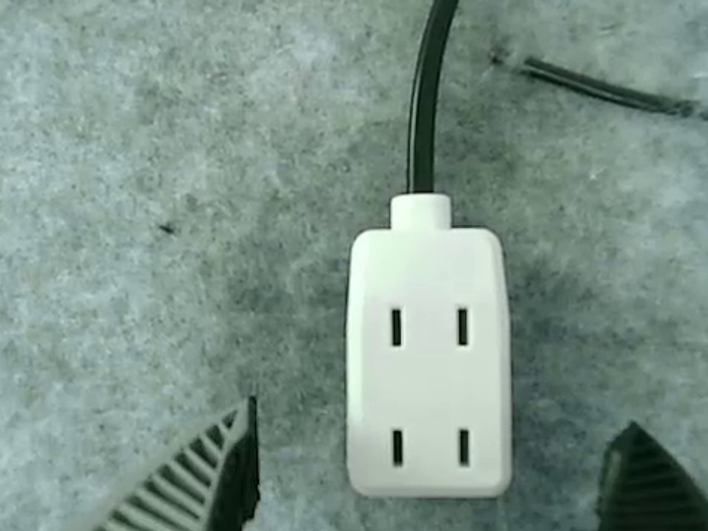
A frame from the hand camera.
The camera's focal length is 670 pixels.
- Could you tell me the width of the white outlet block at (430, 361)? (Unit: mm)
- approx. 27 millimetres
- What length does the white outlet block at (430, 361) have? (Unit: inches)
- approx. 2.0 inches
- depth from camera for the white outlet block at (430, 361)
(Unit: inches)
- approx. 4.5 inches
